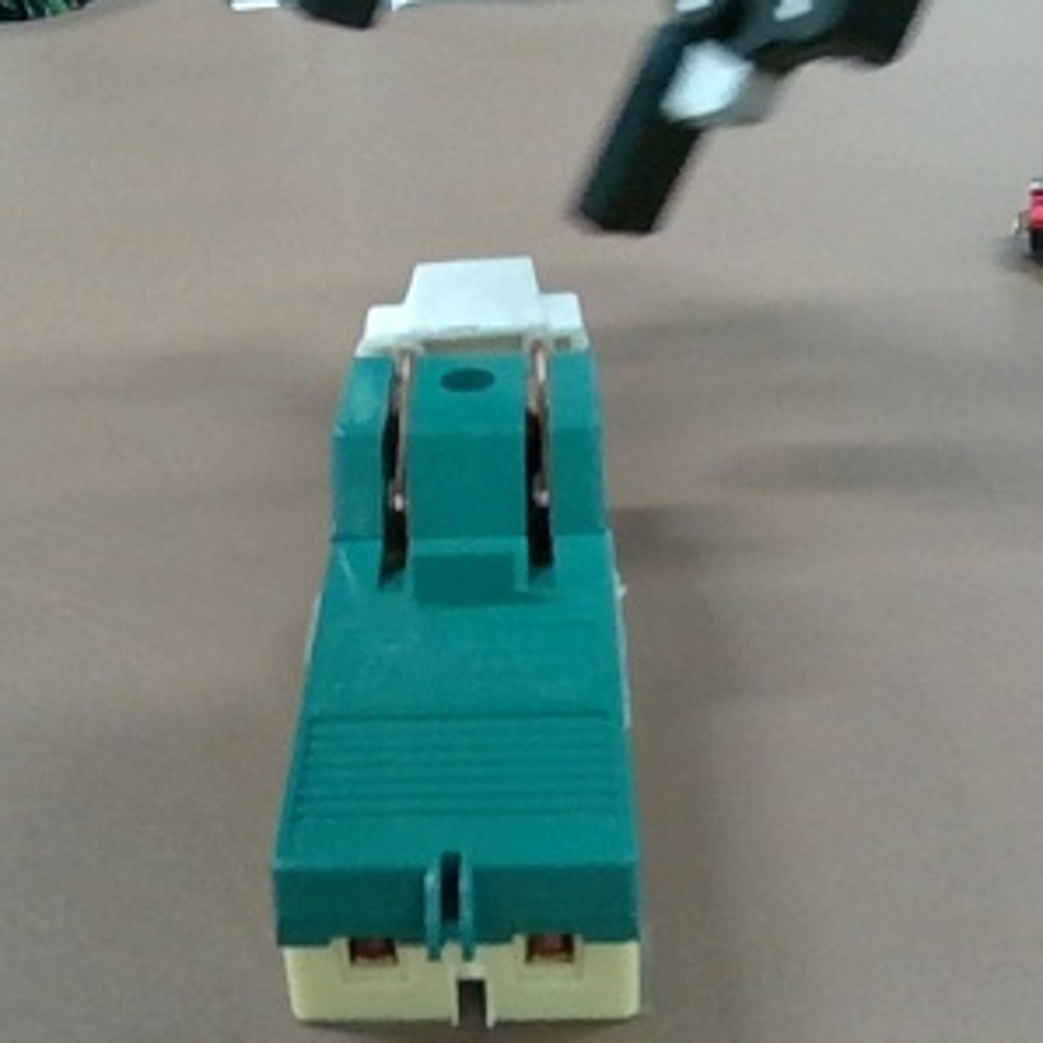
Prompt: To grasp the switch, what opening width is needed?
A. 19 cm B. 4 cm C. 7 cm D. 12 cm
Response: B

